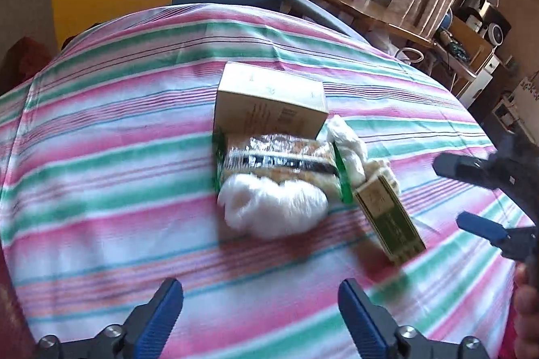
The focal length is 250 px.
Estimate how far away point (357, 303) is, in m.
0.09
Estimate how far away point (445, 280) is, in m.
0.20
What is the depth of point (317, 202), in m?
0.17
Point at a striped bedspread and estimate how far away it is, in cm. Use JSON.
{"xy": [93, 161], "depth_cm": 18.5}
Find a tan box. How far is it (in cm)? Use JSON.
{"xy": [257, 100], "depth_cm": 19.5}
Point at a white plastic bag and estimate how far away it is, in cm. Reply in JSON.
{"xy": [264, 208], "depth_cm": 16.3}
